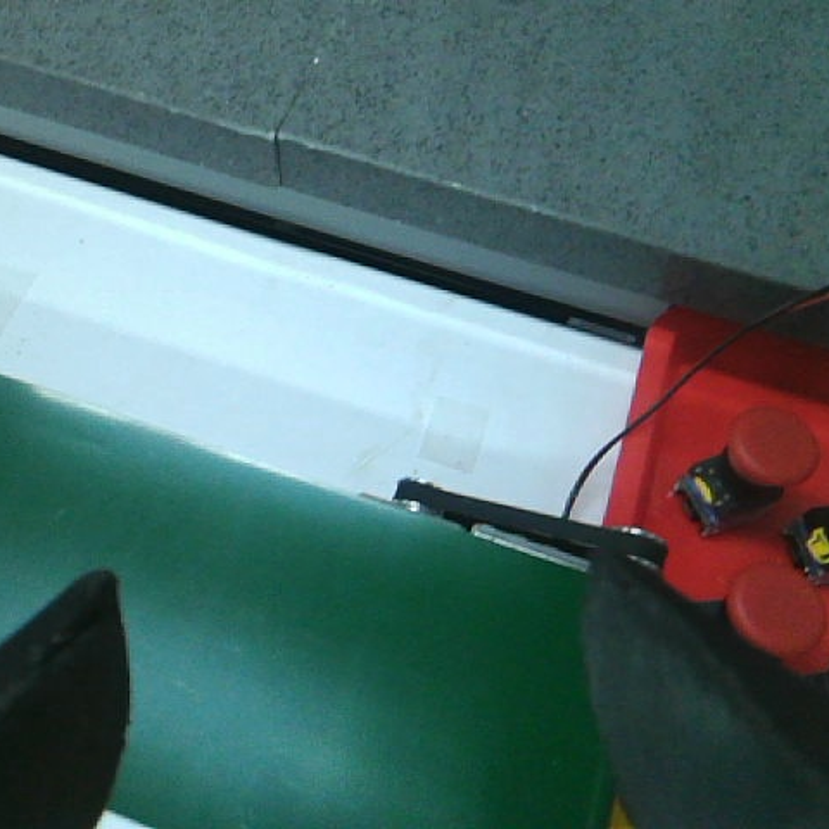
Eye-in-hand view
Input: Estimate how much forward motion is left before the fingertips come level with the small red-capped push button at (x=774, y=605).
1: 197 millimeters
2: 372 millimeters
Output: 1
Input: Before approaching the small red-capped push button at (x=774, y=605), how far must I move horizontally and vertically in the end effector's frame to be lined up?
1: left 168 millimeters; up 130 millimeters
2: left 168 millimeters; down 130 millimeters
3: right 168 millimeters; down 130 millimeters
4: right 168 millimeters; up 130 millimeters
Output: 3
